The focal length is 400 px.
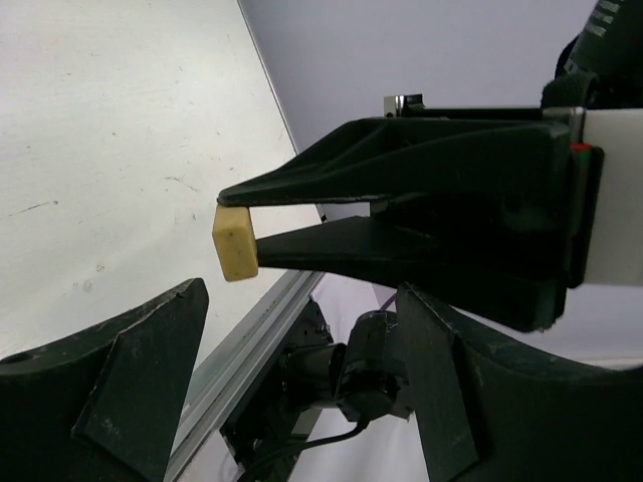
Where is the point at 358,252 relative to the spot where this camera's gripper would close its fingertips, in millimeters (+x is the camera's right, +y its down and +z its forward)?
(23, -14, 7)

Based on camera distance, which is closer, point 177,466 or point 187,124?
point 177,466

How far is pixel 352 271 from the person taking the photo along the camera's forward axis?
6.21 inches

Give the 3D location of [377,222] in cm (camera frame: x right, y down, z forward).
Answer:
(3.0, -1.1, 18.6)

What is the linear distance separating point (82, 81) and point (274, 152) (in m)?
0.24

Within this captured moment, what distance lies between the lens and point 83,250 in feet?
0.82

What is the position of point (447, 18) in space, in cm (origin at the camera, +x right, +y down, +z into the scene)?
(16.2, -27.5, 47.4)

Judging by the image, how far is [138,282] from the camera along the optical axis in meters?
0.28

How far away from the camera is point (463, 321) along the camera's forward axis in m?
0.10

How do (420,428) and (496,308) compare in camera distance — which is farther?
(496,308)

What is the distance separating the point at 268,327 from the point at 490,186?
1.063ft

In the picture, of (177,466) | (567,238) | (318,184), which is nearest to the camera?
(567,238)

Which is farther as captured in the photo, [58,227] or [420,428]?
[58,227]

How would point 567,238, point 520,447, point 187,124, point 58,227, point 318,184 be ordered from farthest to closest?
1. point 187,124
2. point 58,227
3. point 318,184
4. point 567,238
5. point 520,447

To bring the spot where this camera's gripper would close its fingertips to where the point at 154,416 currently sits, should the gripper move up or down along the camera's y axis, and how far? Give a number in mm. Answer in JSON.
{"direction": "down", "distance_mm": 29}

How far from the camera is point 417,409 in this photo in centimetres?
11.8

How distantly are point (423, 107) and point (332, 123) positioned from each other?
1.334 feet

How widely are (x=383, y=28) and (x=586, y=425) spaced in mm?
544

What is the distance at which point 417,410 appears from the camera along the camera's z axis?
0.12 m

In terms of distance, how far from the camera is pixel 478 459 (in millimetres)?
75

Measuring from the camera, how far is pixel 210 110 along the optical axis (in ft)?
1.28

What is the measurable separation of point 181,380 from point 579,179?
0.452 ft

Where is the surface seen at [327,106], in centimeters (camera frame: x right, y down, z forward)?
(1.9, -19.7, 56.3)

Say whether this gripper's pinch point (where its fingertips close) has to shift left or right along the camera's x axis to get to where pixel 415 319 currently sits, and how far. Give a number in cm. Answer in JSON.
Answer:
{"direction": "right", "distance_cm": 3.6}

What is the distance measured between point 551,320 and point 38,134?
0.29 m

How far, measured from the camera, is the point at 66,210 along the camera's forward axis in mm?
244

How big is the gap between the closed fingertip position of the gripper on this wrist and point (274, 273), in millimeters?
290
